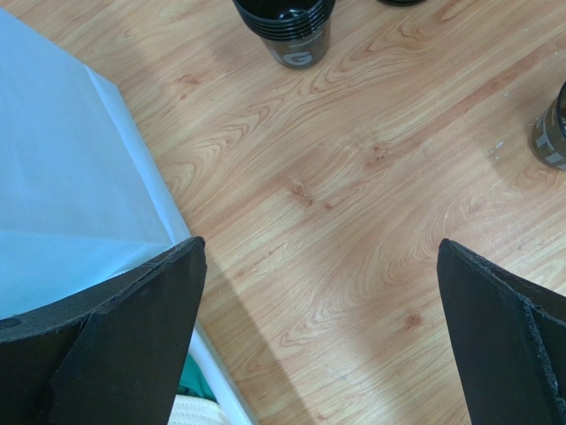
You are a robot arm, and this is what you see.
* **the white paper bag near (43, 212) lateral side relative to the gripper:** Left
